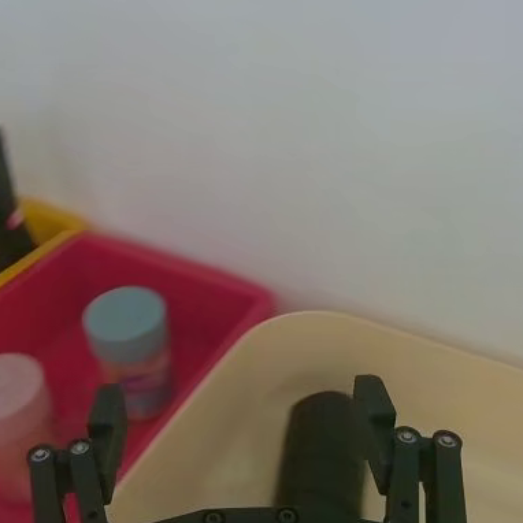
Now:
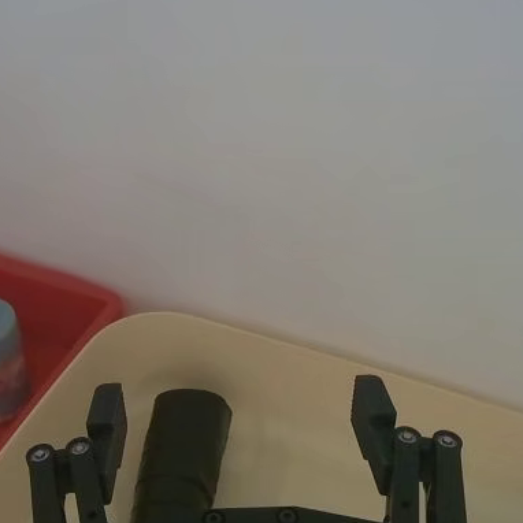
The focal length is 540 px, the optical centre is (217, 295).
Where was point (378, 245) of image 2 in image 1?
out of view
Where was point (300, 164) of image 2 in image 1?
[502, 132]
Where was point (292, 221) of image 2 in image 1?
[485, 203]
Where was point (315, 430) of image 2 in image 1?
[500, 458]
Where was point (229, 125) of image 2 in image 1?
[412, 89]
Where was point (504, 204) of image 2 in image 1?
out of view
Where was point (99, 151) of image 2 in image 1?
[256, 131]
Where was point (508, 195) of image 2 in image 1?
out of view
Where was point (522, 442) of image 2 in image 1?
out of view
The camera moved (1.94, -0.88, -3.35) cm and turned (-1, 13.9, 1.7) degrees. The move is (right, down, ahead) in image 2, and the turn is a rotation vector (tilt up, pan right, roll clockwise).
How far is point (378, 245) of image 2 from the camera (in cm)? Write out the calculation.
Match in image 1: out of view, so can't triangulate
Estimated depth ~ 30.7 cm
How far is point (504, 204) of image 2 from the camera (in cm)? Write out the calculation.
Match in image 1: out of view, so can't triangulate
Estimated depth ~ 26.2 cm
